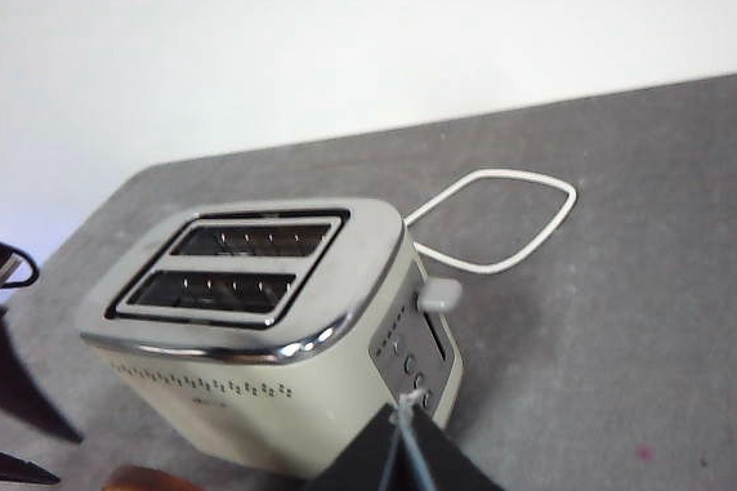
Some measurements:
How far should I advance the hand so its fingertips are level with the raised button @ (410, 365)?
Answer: Approx. 9.4in.
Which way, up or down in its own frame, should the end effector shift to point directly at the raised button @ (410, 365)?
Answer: Down.
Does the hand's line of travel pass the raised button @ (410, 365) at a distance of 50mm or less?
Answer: No.
